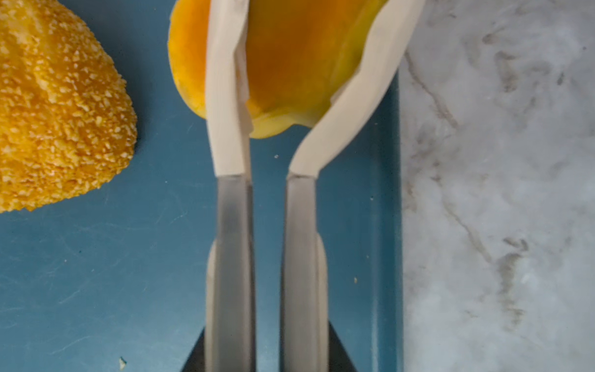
In camera coordinates, the surface at x=508, y=251 has a depth of 15.0 cm.
The surface at x=533, y=274 is at a depth of 15.1 cm.
From where the picture was taken, the surface at x=450, y=60 is about 14.1 cm away.
Out of the surface at x=515, y=99 and the surface at x=37, y=112, closest to the camera is the surface at x=37, y=112.
